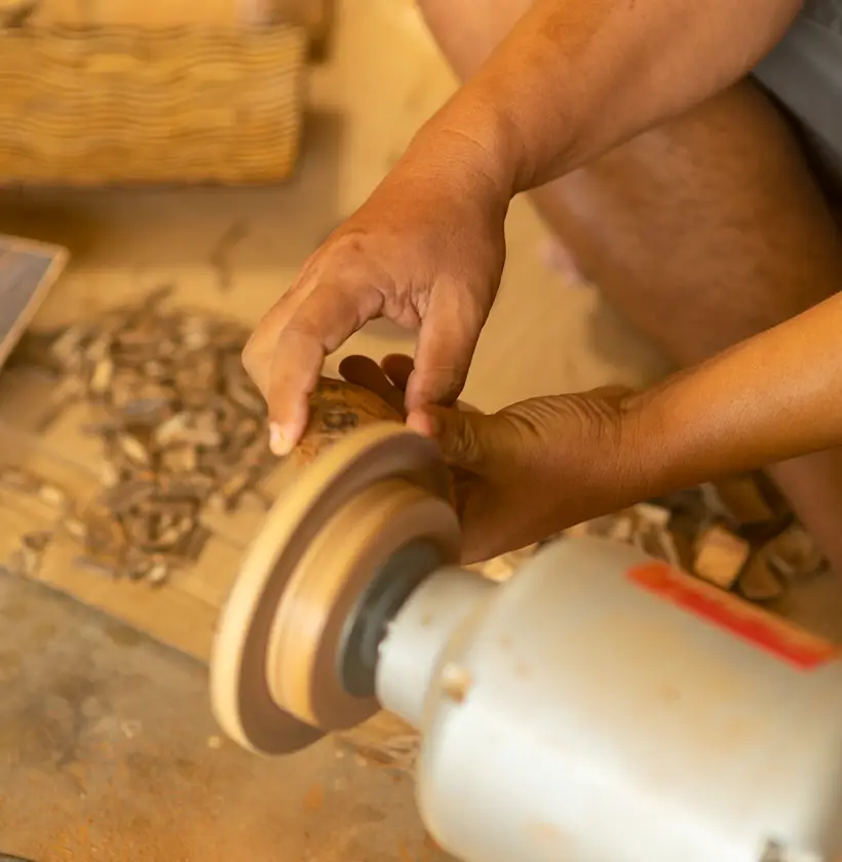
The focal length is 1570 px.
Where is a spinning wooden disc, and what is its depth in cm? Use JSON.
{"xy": [326, 584], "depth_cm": 74.7}
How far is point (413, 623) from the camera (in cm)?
76.5
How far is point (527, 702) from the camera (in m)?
0.702
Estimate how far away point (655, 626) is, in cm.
71.1
